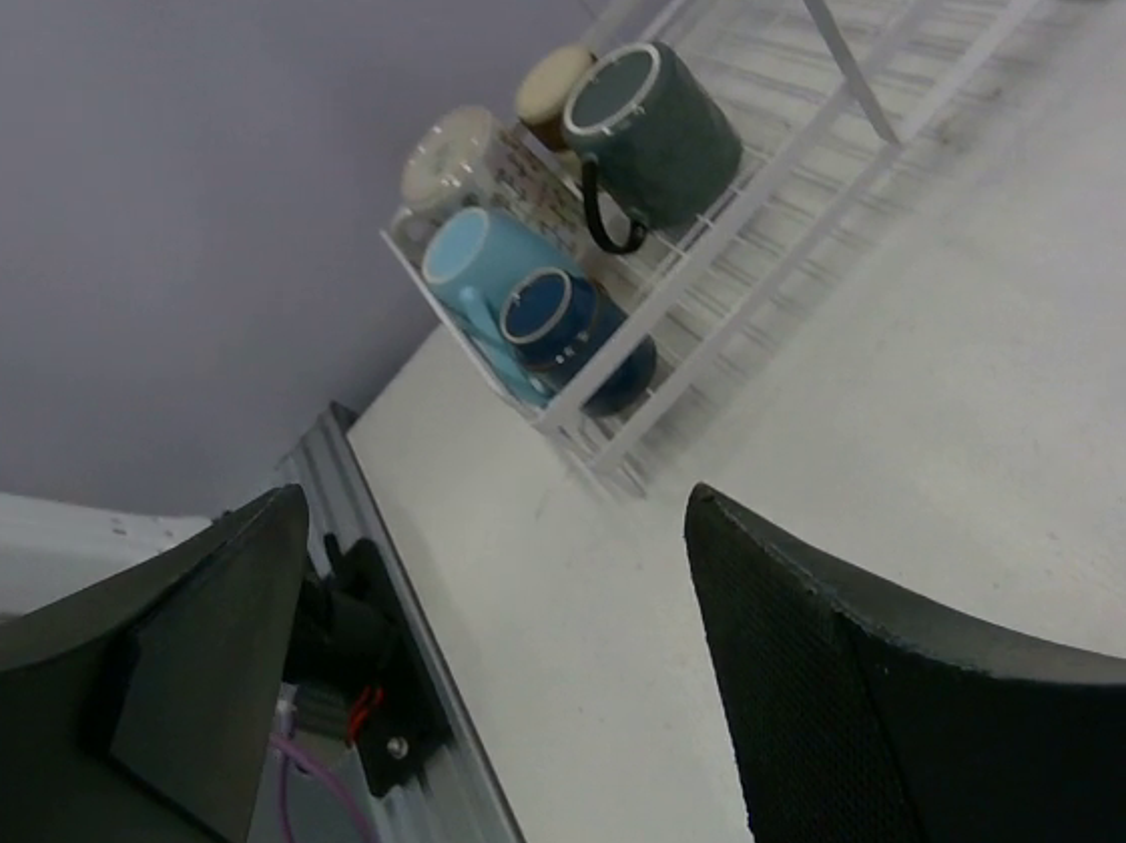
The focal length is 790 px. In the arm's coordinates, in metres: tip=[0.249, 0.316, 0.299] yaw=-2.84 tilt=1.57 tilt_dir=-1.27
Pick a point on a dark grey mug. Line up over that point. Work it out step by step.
Dark grey mug: pixel (651, 137)
Going straight down, the gripper lands at: (959, 780)
Error right in the image ≈ -0.020 m
Error up in the image ≈ 0.333 m
Image right, in the arm's axes = (cos(yaw), sin(yaw)) = (cos(-2.84), sin(-2.84)) = (-0.955, -0.297)
Image up, in the arm's axes = (-sin(yaw), cos(yaw)) = (0.297, -0.955)
Move = error right · image right + error up · image up = -0.020 · (-0.955, -0.297) + 0.333 · (0.297, -0.955) = (0.118, -0.312) m
Target = tip + move = (0.249, 0.316) + (0.118, -0.312) = (0.367, 0.004) m
Distance to move = √(0.118² + (-0.312)²) = 0.334 m
Already lined up (within 0.02 m)? 0.334 ≥ 0.02, so no
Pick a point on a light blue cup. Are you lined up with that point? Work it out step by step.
Light blue cup: pixel (486, 249)
Going straight down, the gripper lands at: (959, 780)
Error right in the image ≈ -0.124 m
Error up in the image ≈ 0.286 m
Image right, in the arm's axes = (cos(yaw), sin(yaw)) = (cos(-2.84), sin(-2.84)) = (-0.955, -0.297)
Image up, in the arm's axes = (-sin(yaw), cos(yaw)) = (0.297, -0.955)
Move = error right · image right + error up · image up = -0.124 · (-0.955, -0.297) + 0.286 · (0.297, -0.955) = (0.203, -0.236) m
Target = tip + move = (0.249, 0.316) + (0.203, -0.236) = (0.452, 0.080) m
Distance to move = √(0.203² + (-0.236)²) = 0.311 m
Lined up (within 0.02 m)? 0.311 ≥ 0.02, so no
